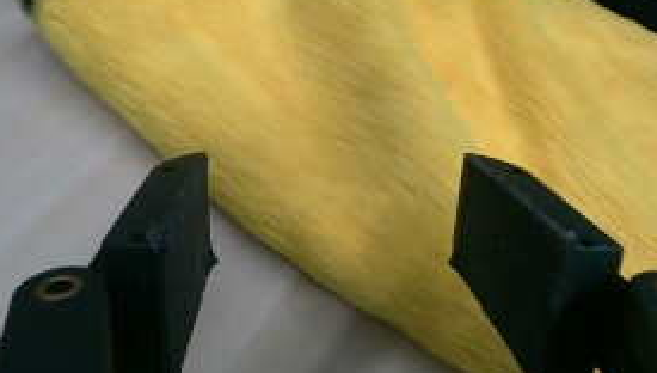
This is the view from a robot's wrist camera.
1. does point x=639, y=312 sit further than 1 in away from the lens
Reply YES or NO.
YES.
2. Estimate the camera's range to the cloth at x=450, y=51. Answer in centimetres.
19 cm or so.
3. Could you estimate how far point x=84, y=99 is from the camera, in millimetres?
Close to 162 mm.
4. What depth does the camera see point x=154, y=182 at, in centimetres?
Its depth is about 9 cm.
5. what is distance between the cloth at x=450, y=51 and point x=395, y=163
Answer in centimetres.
6 cm
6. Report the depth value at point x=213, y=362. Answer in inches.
It's roughly 5 in from the lens.
